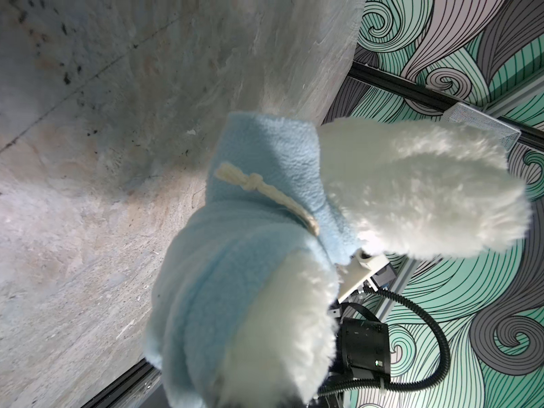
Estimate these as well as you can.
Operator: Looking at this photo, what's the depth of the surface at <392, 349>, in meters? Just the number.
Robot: 0.714
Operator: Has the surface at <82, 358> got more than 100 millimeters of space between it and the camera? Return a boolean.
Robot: True
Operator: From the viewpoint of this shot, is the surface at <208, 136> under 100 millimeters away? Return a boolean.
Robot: False
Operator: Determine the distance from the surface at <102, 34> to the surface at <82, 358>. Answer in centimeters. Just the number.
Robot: 23.7
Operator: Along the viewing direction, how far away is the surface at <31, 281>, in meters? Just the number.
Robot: 0.119
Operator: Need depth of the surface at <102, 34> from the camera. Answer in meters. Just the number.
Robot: 0.102
